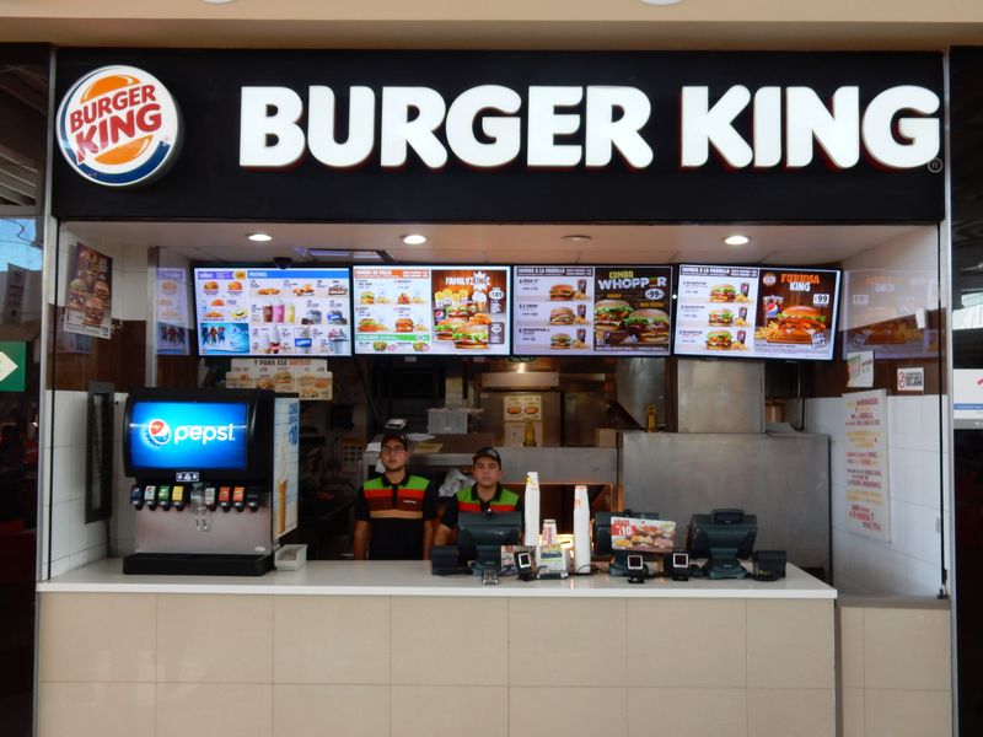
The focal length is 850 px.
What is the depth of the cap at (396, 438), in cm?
541.2
